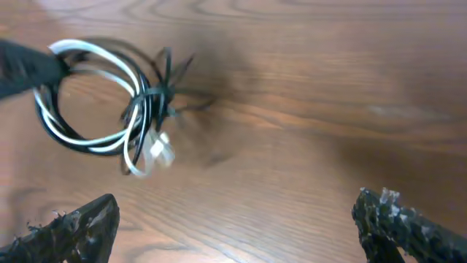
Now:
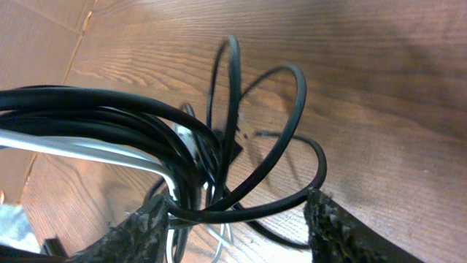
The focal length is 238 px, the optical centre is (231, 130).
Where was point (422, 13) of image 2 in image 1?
[268, 62]
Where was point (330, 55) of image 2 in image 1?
[222, 81]
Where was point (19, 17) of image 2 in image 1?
out of view
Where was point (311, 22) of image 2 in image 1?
[211, 60]
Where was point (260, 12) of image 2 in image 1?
[178, 50]
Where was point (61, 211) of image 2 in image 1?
out of view
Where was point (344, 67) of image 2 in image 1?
[229, 89]
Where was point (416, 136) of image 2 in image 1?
[264, 127]
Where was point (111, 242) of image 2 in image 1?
on the gripper
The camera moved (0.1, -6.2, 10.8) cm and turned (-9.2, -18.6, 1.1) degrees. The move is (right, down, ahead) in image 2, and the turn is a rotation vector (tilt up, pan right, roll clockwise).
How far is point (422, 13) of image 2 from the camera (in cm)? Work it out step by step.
Same point in image 1: (268, 62)
Lens distortion: small
Corrected for the turn = (268, 62) rotated by (9.2, 18.6, -1.1) degrees = (358, 5)
Parallax in x = 358 - 422 = -64 px
Pixels from centre = 358 - 231 = 127 px
Depth = (focal length * move right - pixels from centre * move ahead) / parallax = (238 * 0.1 - 127 * 10.8) / (-64) = (23.8 - 1371.6) / (-64) = -1347.8 / (-64) = 21.1 cm
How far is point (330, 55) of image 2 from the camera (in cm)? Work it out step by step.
Same point in image 1: (222, 81)
Lens distortion: small
Corrected for the turn = (222, 81) rotated by (9.2, 18.6, -1.1) degrees = (301, 35)
Parallax in x = 301 - 330 = -29 px
Pixels from centre = 301 - 231 = 70 px
Depth = (focal length * move right - pixels from centre * move ahead) / parallax = (238 * 0.1 - 70 * 10.8) / (-29) = (23.8 - 756) / (-29) = -732.2 / (-29) = 25.2 cm
